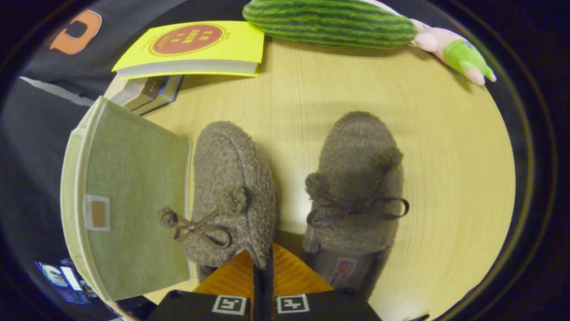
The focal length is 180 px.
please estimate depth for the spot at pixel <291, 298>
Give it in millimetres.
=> I'd say 62 millimetres.
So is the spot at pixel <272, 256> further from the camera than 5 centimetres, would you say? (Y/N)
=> Y
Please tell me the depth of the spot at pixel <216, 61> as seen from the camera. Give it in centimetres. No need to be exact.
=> Depth: 24 centimetres.
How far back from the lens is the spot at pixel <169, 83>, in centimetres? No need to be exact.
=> Maybe 31 centimetres.
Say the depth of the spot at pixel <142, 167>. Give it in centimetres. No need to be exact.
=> The depth is 18 centimetres.
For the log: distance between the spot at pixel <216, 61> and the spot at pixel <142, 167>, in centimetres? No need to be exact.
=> ~21 centimetres
